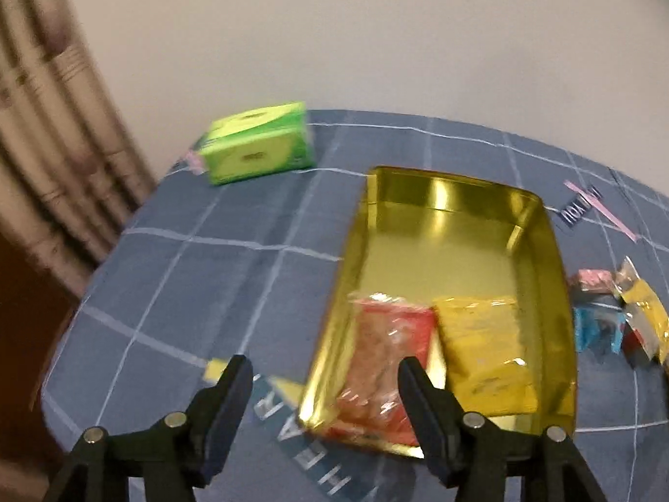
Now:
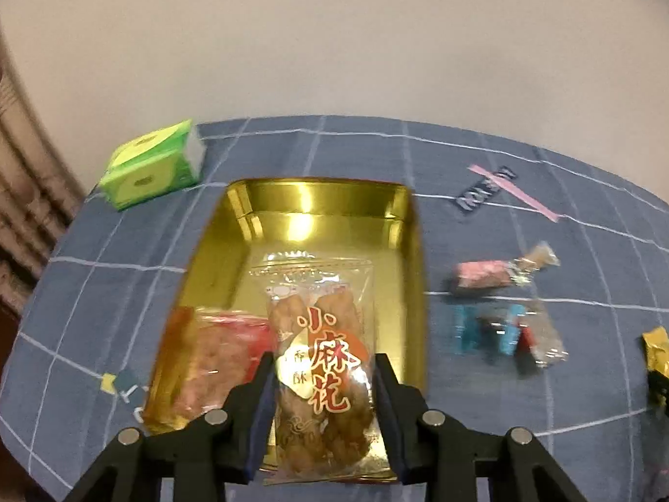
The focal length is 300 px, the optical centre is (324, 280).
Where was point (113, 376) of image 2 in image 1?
[224, 364]
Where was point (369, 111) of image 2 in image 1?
[472, 119]
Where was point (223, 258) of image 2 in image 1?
[363, 244]
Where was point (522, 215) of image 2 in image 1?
[610, 232]
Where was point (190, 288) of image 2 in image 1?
[345, 273]
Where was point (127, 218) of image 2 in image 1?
[228, 194]
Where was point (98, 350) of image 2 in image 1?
[200, 332]
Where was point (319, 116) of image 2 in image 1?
[426, 117]
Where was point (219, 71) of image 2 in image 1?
[325, 59]
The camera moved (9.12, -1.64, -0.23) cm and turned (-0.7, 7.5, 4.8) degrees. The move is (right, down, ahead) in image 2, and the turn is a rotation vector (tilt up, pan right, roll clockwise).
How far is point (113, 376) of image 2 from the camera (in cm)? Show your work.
In image 1: (224, 364)
Lens distortion: too large to triangulate
Estimated depth ≈ 21.6 cm
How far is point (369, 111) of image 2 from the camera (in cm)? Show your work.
In image 1: (472, 119)
Lens distortion: too large to triangulate
Estimated depth ≈ 40.6 cm
